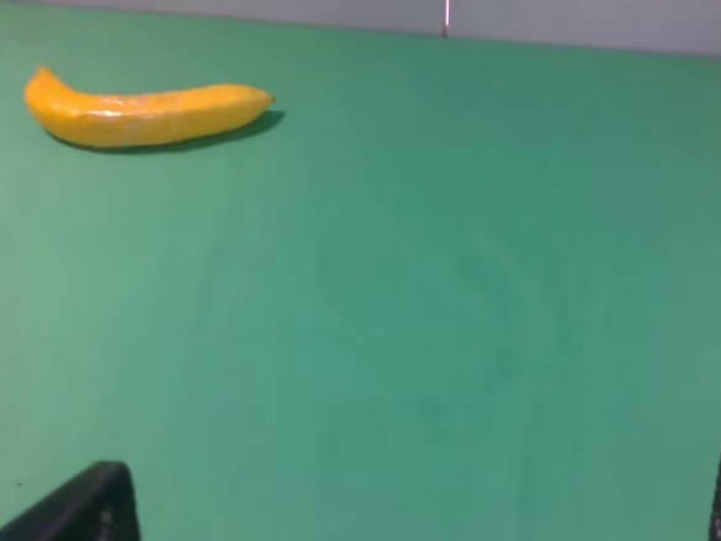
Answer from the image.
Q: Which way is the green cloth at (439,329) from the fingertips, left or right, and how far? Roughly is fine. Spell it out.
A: One inch to the right.
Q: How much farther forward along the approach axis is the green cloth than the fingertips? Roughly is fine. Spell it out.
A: Twelve inches.
